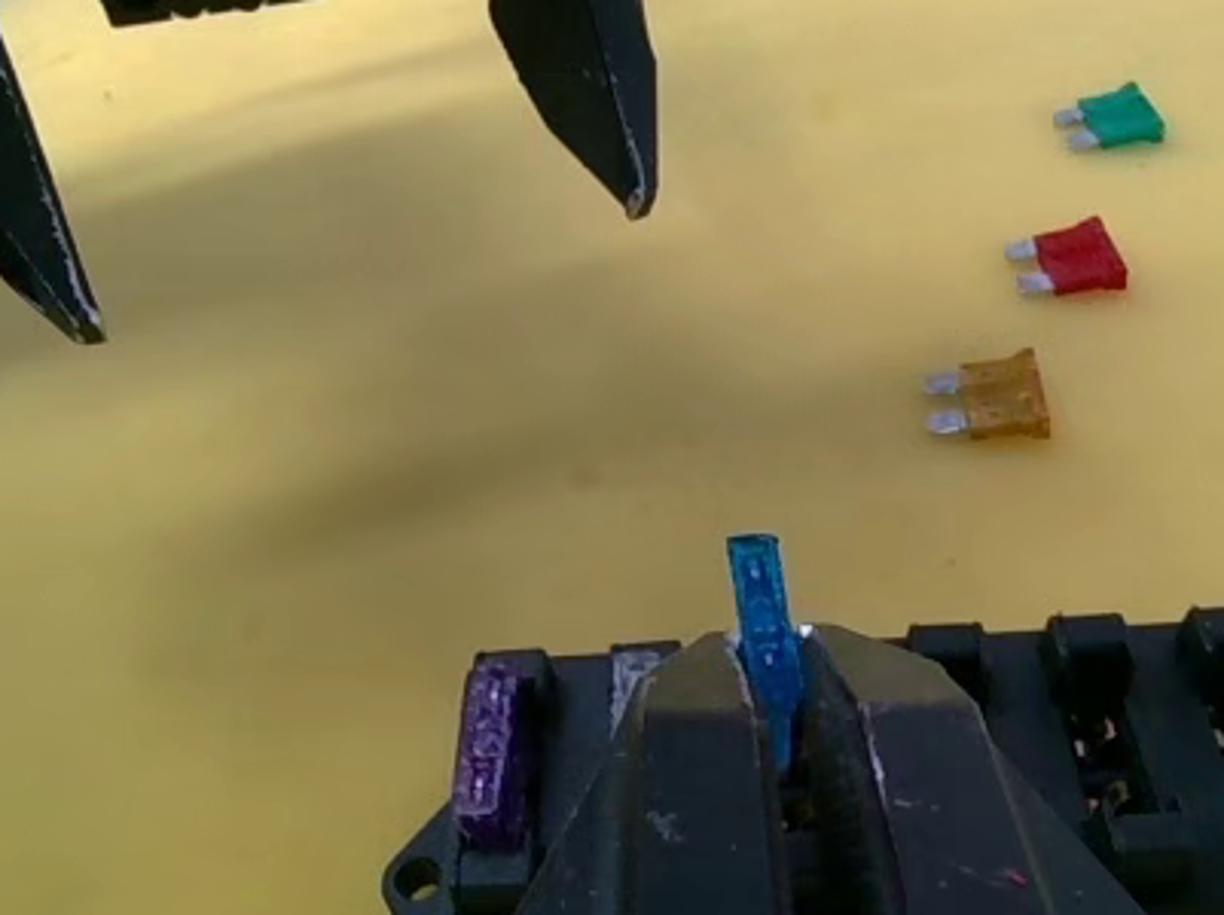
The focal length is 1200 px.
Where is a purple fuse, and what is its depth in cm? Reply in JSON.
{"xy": [489, 785], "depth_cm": 11.9}
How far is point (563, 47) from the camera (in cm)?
17.5
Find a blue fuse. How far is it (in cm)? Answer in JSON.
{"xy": [767, 635], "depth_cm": 11.2}
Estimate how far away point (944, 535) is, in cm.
18.0
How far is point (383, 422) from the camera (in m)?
0.210
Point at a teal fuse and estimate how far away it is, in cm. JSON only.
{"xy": [1121, 117], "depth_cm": 24.4}
